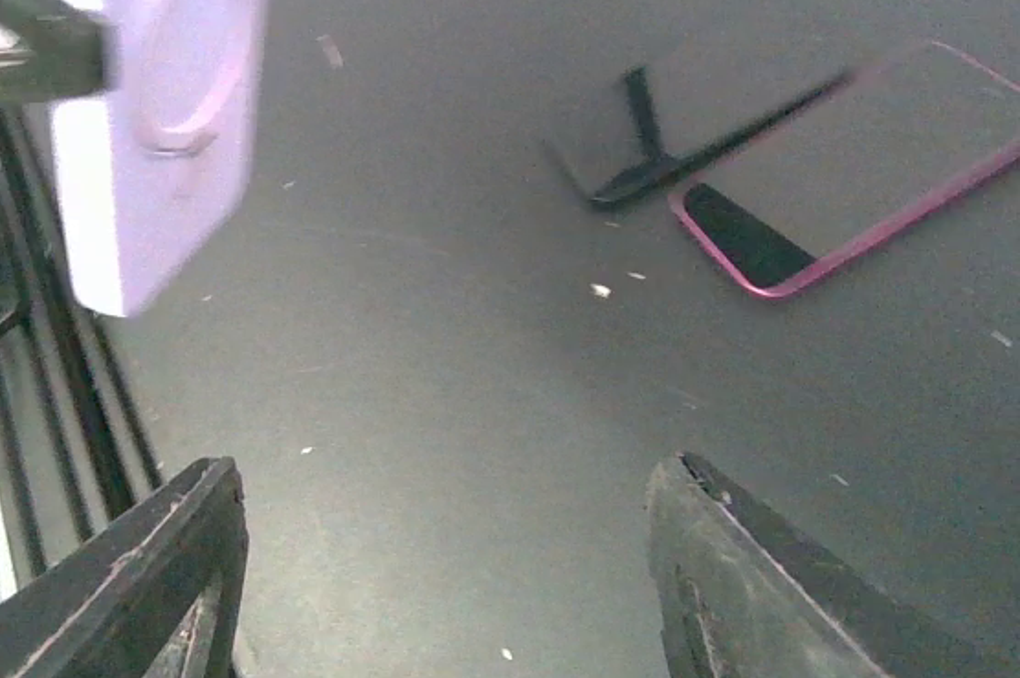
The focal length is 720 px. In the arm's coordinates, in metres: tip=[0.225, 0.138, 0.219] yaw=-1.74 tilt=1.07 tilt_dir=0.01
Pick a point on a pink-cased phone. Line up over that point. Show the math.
Pink-cased phone: at (997, 160)
Spot straight below the gripper: (624, 638)
Error right in the picture ≈ 0.180 m
Error up in the picture ≈ 0.172 m
Picture right, in the arm's axes = (cos(yaw), sin(yaw)) = (cos(-1.74), sin(-1.74)) = (-0.168, -0.986)
Picture up, in the arm's axes = (-sin(yaw), cos(yaw)) = (0.986, -0.168)
Move = error right × picture right + error up × picture up = 0.180 × (-0.168, -0.986) + 0.172 × (0.986, -0.168) = (0.139, -0.206) m
New position = tip + move = (0.225, 0.138) + (0.139, -0.206) = (0.364, -0.068) m
Distance to move = √(0.139² + (-0.206)²) = 0.249 m
Lined up before moving (within 0.02 m)? 0.249 ≥ 0.02, so no
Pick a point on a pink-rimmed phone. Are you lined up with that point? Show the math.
Pink-rimmed phone: at (923, 123)
Spot straight below the gripper: (624, 638)
Error right in the picture ≈ 0.161 m
Error up in the picture ≈ 0.198 m
Picture right, in the arm's axes = (cos(yaw), sin(yaw)) = (cos(-1.74), sin(-1.74)) = (-0.168, -0.986)
Picture up, in the arm's axes = (-sin(yaw), cos(yaw)) = (0.986, -0.168)
Move = error right × picture right + error up × picture up = 0.161 × (-0.168, -0.986) + 0.198 × (0.986, -0.168) = (0.168, -0.192) m
New position = tip + move = (0.225, 0.138) + (0.168, -0.192) = (0.393, -0.054) m
Distance to move = √(0.168² + (-0.192)²) = 0.255 m
Lined up (within 0.02 m)? 0.255 ≥ 0.02, so no
